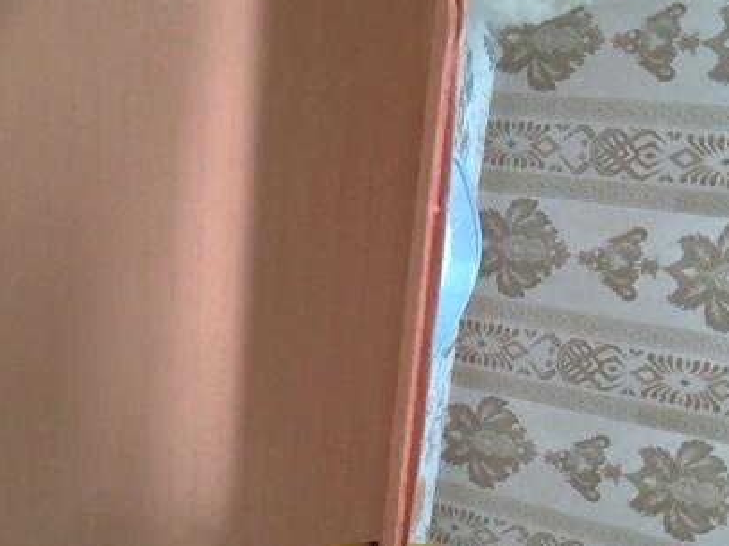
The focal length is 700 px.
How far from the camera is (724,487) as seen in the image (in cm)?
43.7

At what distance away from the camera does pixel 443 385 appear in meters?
0.458

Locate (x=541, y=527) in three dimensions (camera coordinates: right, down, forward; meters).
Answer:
(0.127, 0.181, 0.486)

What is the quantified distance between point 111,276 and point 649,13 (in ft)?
1.403

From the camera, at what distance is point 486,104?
1.469 feet

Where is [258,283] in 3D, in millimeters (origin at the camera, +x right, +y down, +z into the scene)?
(-18, 2, 121)

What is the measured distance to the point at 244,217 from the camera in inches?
4.74

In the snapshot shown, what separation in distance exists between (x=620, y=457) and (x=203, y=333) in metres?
0.410

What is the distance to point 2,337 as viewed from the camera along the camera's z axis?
0.133 metres

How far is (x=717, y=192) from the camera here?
436 millimetres

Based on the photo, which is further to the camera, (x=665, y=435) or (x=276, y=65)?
(x=665, y=435)

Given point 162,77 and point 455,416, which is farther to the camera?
point 455,416

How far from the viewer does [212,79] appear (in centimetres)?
11.9

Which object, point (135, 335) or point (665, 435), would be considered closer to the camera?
point (135, 335)

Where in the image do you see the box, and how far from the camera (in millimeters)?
(120, 244), 127 millimeters

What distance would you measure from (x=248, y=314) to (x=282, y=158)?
0.090 feet

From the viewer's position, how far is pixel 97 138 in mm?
126

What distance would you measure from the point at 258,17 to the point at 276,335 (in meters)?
0.052
